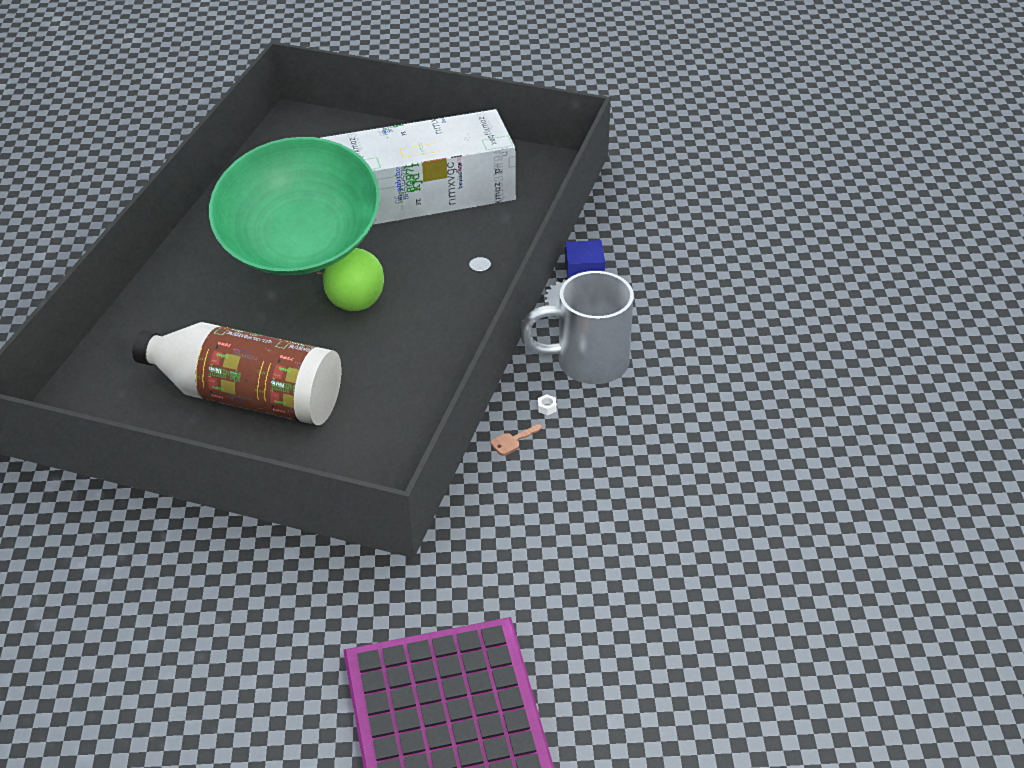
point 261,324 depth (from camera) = 1.33 metres
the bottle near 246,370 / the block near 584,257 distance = 0.36 metres
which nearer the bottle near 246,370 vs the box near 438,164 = the bottle
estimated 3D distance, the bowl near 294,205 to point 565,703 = 0.59 metres
